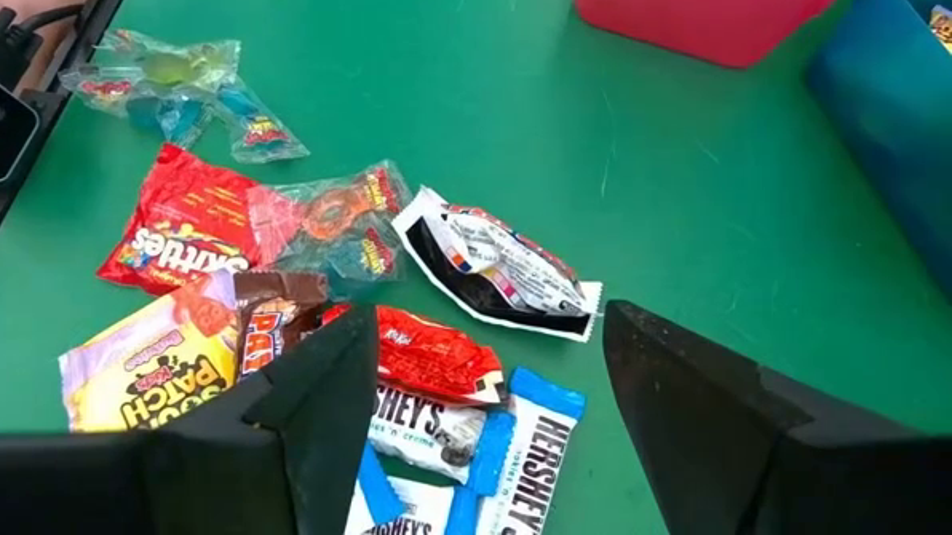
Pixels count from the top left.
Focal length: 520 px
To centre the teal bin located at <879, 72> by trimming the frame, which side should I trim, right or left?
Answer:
left
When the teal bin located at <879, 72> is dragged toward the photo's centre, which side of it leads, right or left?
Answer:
left
